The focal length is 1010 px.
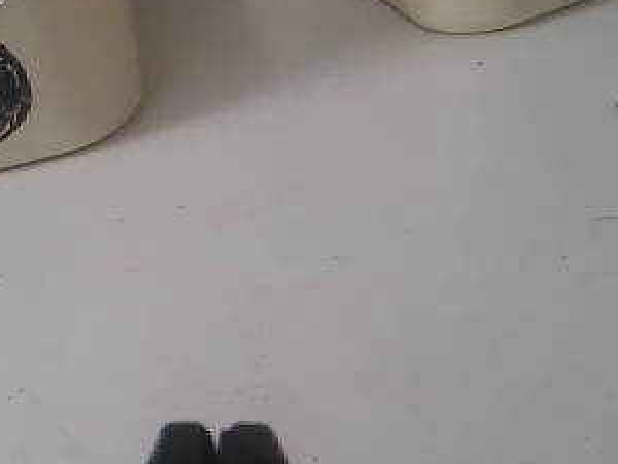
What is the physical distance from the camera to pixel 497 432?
31.7 centimetres

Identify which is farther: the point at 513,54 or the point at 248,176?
the point at 513,54

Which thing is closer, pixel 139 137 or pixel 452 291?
pixel 452 291

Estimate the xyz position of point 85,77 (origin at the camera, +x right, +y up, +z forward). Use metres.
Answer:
(-0.109, 0.076, 0.489)

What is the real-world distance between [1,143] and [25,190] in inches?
1.06

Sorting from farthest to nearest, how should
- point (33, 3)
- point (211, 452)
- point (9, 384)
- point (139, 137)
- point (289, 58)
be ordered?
1. point (289, 58)
2. point (139, 137)
3. point (33, 3)
4. point (9, 384)
5. point (211, 452)

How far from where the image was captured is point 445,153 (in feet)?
1.503

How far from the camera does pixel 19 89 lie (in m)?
0.478

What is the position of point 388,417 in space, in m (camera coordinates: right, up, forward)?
(0.025, -0.059, 0.329)

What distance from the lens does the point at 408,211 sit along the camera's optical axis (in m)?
0.425

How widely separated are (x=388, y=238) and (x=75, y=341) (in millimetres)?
131

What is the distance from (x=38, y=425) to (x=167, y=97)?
251 millimetres

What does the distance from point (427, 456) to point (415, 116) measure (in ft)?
0.707

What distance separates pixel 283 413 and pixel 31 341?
11.6cm

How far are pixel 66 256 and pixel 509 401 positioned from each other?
0.683ft

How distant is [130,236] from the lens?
0.444 meters

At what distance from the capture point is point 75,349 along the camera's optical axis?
384 millimetres

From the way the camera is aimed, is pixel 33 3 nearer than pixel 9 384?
No

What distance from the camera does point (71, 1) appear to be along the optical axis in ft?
1.516

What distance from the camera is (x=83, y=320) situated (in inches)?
15.69

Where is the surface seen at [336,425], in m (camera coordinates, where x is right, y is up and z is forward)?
(0.009, -0.062, 0.329)

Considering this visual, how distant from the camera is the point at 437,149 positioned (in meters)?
0.461

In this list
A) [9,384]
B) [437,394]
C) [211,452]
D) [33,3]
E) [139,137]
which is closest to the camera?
[211,452]
